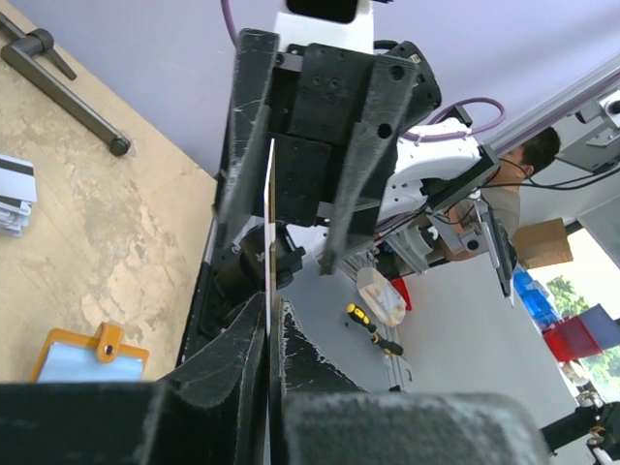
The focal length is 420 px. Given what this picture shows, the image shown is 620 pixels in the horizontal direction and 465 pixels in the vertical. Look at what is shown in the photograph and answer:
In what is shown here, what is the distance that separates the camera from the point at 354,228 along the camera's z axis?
0.224 meters

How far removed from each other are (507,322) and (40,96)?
252.4cm

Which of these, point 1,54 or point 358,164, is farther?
point 1,54

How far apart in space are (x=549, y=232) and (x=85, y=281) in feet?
10.169

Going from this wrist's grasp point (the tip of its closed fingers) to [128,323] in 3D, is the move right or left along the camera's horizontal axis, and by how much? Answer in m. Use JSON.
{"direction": "left", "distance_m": 0.198}

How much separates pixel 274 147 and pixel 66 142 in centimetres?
44.6

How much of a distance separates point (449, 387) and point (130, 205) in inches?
89.31

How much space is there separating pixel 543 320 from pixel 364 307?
2193 millimetres

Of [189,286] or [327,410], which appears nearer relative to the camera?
[327,410]

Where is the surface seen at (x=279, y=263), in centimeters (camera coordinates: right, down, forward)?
(-4.1, 4.2, 55.1)

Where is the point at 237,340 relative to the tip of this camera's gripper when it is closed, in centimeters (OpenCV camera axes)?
(-0.3, 0.0, -5.1)

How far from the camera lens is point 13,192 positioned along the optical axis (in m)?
0.405

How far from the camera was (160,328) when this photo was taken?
1.666ft

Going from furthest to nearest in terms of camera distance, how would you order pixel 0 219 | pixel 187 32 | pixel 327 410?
pixel 187 32 → pixel 0 219 → pixel 327 410

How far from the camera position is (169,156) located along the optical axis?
0.719m

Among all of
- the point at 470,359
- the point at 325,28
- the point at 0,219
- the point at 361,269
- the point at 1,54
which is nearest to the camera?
the point at 325,28

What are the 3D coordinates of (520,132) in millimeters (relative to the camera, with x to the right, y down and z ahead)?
(383, -183, 770)

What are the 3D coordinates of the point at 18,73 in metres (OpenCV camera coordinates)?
(-0.392, -0.214, 0.541)

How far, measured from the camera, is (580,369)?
253.9 centimetres

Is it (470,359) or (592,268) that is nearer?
(470,359)

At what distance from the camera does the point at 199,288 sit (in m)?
0.598

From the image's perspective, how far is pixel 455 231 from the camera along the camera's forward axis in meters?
0.914

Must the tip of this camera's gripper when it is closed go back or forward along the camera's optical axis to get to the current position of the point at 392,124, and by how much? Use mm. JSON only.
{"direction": "forward", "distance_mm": 58}

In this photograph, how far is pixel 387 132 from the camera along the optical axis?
0.682 ft

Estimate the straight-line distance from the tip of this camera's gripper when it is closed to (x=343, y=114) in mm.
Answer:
125

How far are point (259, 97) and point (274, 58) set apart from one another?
2.5 centimetres

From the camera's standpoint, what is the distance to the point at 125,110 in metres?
0.690
